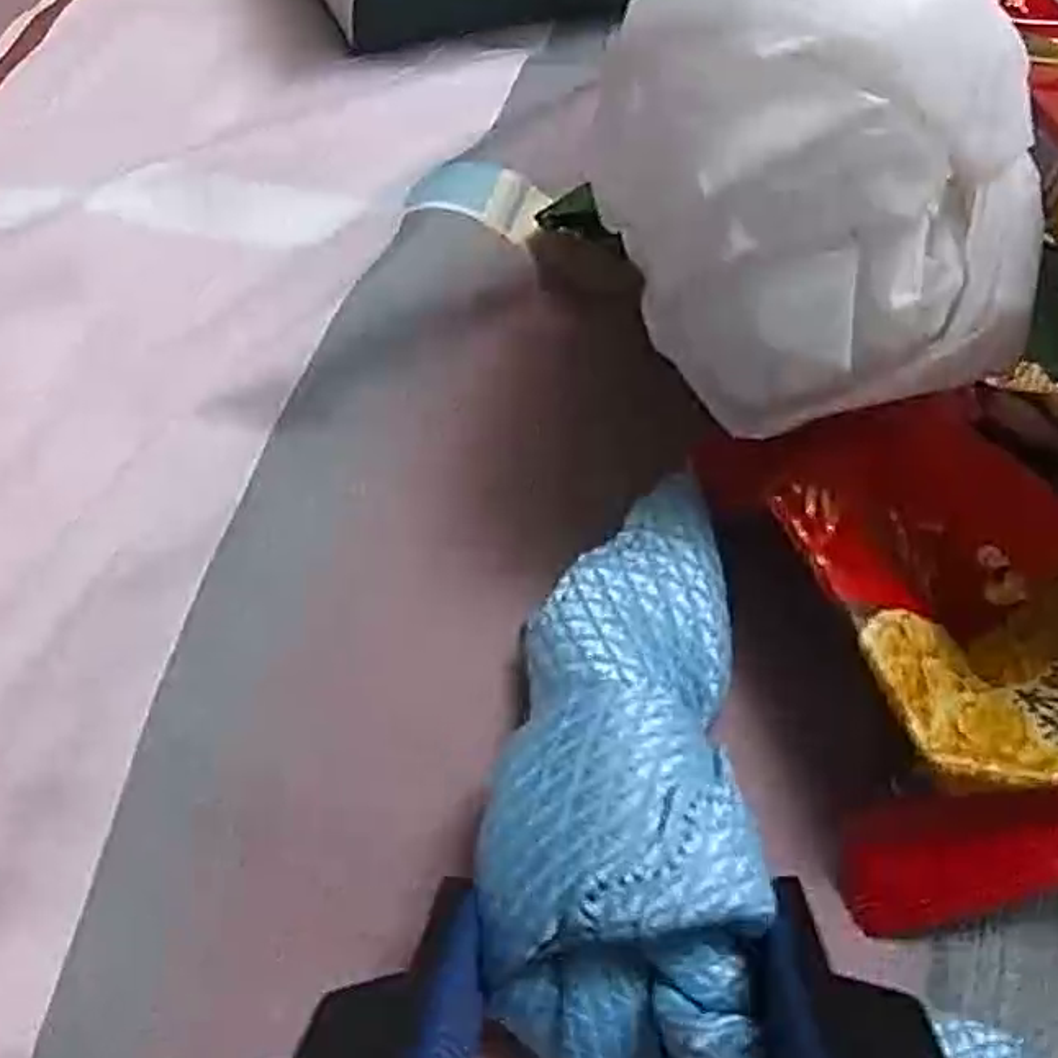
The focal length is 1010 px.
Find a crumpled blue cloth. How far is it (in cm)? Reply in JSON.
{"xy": [626, 786], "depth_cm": 11.2}
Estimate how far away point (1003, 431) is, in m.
0.140
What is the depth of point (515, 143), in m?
0.188
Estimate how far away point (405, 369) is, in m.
0.168
